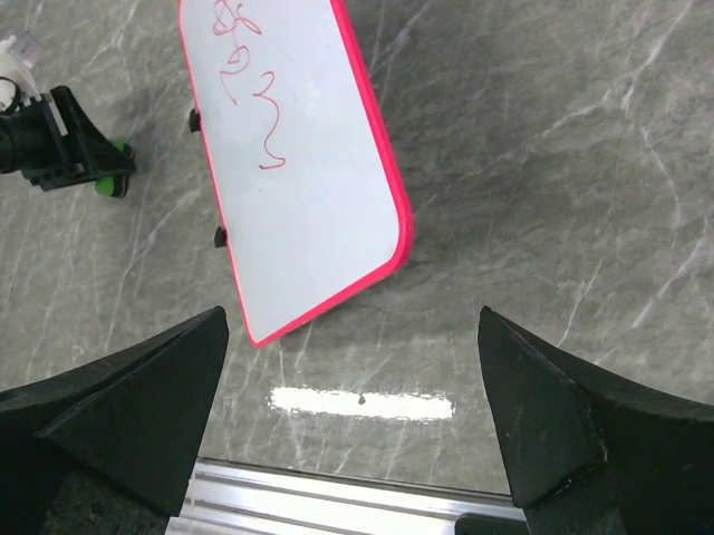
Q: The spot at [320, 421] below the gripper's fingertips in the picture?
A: Yes.
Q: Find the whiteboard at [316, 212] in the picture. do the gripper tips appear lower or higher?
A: Lower.
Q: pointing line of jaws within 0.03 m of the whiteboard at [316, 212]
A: No.
